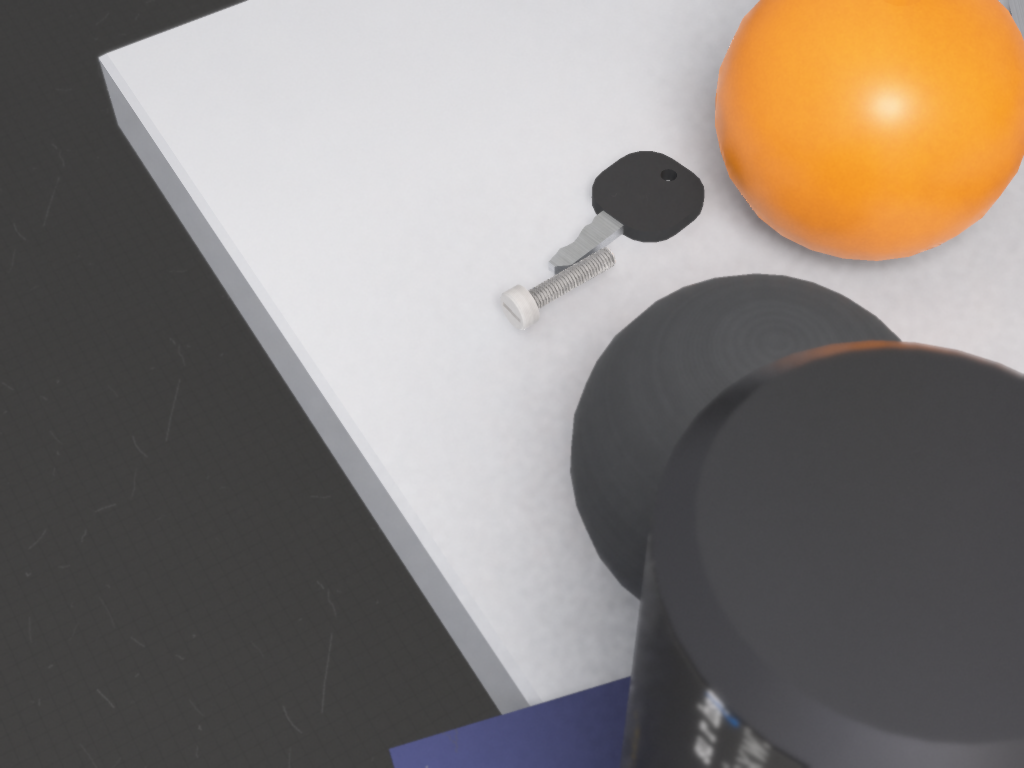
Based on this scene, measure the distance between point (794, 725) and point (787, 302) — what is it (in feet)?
0.417

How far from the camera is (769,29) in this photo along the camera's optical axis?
315 millimetres

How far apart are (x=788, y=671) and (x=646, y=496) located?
4.38 inches

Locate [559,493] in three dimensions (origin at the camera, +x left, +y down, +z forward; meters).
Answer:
(-0.010, 0.023, 0.310)

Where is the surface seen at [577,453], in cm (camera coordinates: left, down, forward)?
(-1.2, 1.2, 26.5)

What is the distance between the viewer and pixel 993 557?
0.472ft

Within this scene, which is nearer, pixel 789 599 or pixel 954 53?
pixel 789 599

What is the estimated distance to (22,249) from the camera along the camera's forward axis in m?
1.201

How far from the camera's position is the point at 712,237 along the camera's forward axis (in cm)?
35.3

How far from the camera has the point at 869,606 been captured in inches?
5.55

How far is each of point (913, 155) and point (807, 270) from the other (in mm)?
50

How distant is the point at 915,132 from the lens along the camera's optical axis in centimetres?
30.1

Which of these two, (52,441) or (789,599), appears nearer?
(789,599)

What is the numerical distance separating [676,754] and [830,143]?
0.583 ft

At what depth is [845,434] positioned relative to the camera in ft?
0.501

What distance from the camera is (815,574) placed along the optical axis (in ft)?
0.469

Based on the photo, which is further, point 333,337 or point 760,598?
point 333,337
